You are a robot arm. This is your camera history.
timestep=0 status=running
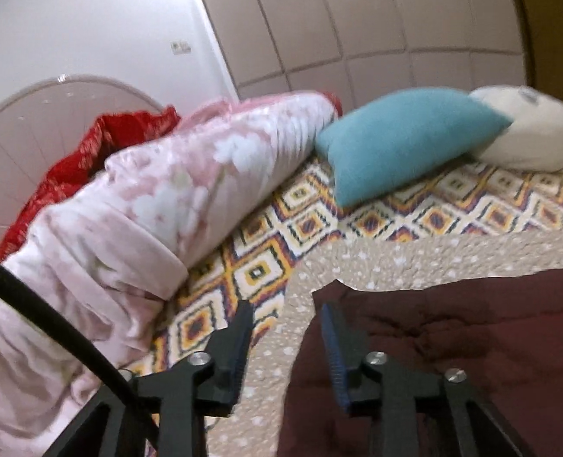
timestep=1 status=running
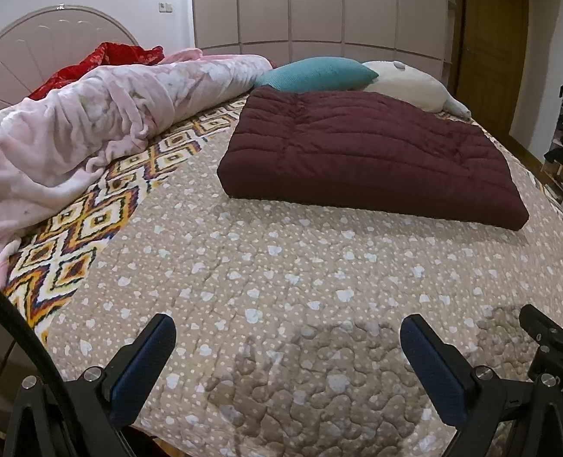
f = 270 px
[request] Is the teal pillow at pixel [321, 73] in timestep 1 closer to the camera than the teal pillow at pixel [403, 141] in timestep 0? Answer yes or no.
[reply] no
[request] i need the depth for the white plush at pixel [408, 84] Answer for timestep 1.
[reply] 31.3 inches
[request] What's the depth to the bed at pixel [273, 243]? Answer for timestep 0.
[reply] 19.6 inches
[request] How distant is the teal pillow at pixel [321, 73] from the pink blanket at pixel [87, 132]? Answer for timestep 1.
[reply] 29.2 inches
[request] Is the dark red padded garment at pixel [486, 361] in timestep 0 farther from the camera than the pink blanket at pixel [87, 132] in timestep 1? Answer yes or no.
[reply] no
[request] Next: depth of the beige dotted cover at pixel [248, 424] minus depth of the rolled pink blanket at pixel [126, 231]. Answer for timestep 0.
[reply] -5.0 inches
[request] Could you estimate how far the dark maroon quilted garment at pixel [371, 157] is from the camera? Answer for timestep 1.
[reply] 12.9 inches
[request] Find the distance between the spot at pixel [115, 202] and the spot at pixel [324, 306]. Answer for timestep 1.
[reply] 15.8 inches
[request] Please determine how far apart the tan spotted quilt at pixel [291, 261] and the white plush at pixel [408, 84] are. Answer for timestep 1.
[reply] 34.7 inches
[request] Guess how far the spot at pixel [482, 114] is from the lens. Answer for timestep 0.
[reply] 15.0 inches
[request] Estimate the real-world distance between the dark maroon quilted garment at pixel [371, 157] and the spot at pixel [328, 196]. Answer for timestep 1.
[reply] 3.1 inches
